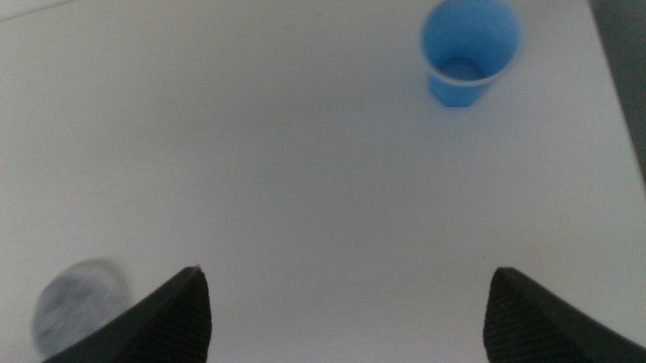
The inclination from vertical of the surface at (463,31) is 1°.
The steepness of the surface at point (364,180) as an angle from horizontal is 0°.
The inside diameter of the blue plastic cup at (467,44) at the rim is 0.06 m.
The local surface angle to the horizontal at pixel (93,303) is 1°.
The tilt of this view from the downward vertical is 17°.
